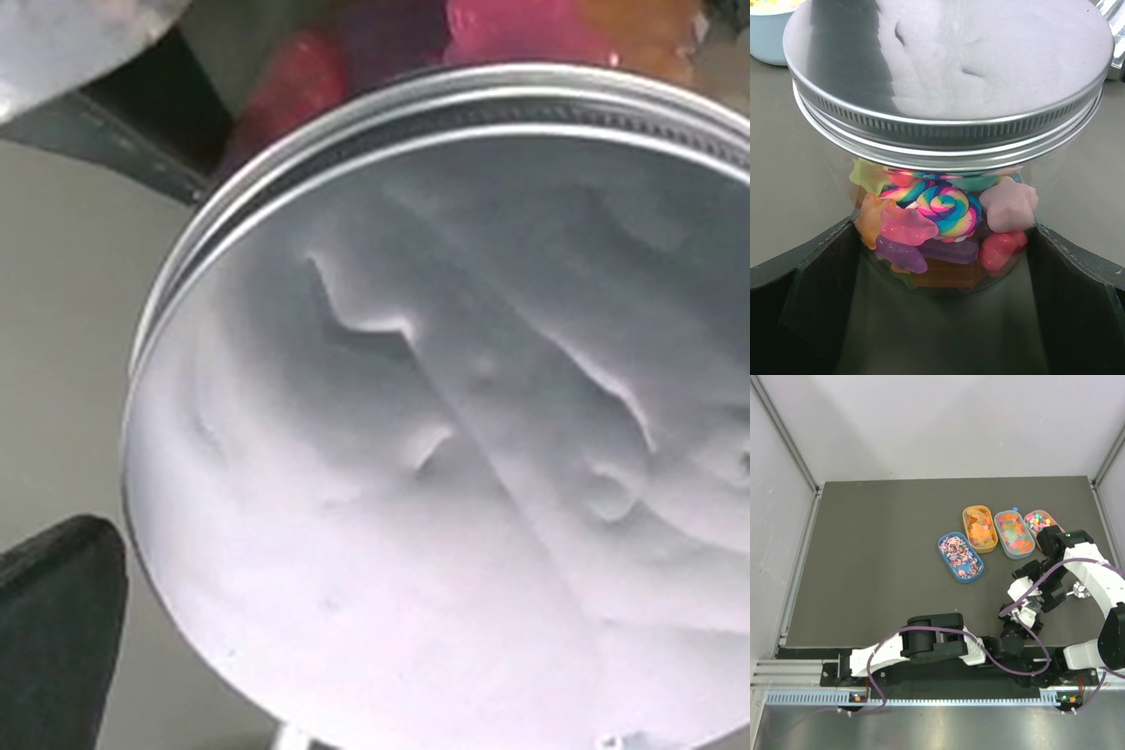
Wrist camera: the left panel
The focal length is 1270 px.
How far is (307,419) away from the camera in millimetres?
122

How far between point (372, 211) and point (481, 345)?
16 millimetres

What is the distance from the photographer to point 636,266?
0.112 metres

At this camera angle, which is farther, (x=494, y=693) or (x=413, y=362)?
(x=494, y=693)

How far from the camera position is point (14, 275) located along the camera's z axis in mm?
236

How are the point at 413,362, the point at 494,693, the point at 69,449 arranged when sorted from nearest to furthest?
the point at 413,362
the point at 494,693
the point at 69,449

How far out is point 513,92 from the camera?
0.356ft

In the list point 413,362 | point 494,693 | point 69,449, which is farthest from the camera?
point 69,449

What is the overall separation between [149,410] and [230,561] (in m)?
0.019

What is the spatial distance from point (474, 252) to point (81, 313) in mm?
141

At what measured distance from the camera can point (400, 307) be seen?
4.53 inches

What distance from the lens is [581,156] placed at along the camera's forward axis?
0.107 metres

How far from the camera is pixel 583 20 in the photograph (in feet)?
0.516

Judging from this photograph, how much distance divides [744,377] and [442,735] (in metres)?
0.055

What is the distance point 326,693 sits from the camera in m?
0.140

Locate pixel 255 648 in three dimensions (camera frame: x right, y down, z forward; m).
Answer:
(-0.012, 0.029, 0.137)

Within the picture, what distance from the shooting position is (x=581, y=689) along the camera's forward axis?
0.449 feet

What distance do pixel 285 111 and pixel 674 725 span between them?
0.306 feet

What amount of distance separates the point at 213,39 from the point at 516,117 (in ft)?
0.377

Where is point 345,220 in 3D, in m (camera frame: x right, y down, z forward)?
(-0.002, -0.013, 0.111)

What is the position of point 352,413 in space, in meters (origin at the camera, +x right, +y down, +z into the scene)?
(-0.002, 0.004, 0.121)
